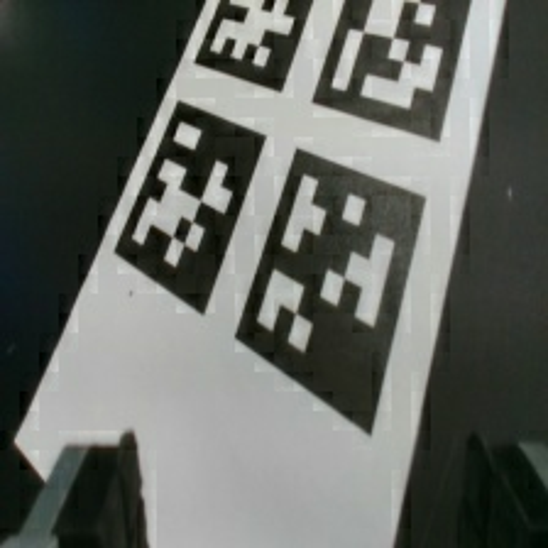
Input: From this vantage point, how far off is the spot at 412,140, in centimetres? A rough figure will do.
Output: 13 centimetres
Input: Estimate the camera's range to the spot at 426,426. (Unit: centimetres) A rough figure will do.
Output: 11 centimetres
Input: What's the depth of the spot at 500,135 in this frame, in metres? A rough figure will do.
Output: 0.12 metres
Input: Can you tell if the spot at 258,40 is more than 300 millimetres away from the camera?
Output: no
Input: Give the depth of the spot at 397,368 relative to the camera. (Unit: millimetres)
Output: 112 millimetres
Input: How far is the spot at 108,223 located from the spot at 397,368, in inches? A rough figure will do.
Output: 5 inches
